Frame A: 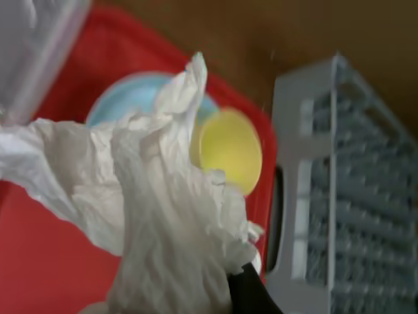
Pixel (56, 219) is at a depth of 23.4 cm.
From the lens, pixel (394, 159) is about 57.9 cm away.
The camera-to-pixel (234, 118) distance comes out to 24.6 cm.
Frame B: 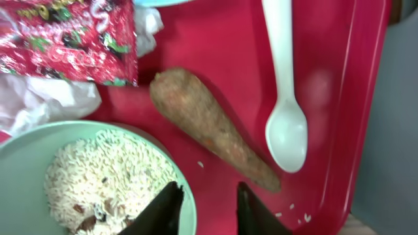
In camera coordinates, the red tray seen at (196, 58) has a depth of 14.9 cm.
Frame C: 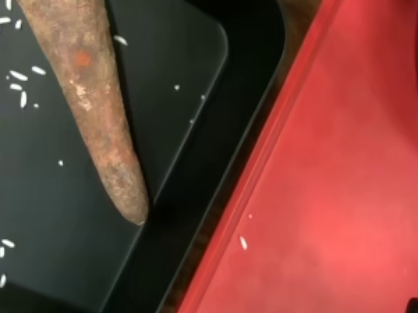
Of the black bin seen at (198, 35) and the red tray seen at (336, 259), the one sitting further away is the red tray.
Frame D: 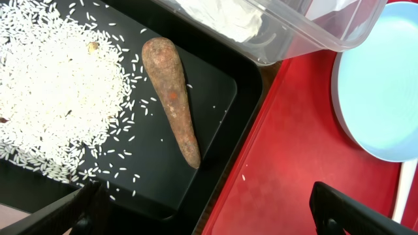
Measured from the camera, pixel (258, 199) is 23.6 cm away.
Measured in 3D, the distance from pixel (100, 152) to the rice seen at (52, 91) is 6.7 cm.
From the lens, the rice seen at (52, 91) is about 18.6 cm away.
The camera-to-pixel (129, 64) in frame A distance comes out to 29.6 cm.
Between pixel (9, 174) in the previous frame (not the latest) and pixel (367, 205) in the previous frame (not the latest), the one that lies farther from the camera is pixel (367, 205) in the previous frame (not the latest).
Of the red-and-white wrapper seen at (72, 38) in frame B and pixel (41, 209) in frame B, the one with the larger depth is pixel (41, 209) in frame B.
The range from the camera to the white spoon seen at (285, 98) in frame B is 15.1 cm.
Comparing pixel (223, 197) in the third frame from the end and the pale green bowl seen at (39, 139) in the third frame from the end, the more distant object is pixel (223, 197) in the third frame from the end.
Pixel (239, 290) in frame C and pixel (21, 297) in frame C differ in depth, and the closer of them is pixel (21, 297) in frame C.
